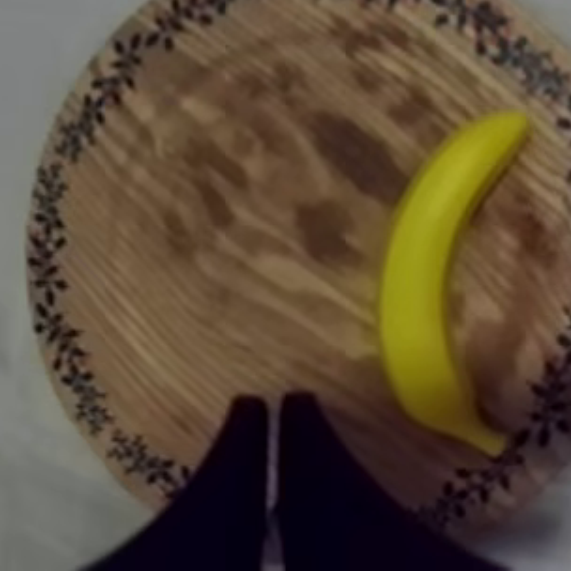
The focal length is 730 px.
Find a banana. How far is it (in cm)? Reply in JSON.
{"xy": [414, 286], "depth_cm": 30.1}
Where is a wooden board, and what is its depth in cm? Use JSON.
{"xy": [186, 185], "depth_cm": 37.8}
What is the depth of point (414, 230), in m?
0.302
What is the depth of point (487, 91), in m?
0.322
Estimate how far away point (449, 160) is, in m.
0.301
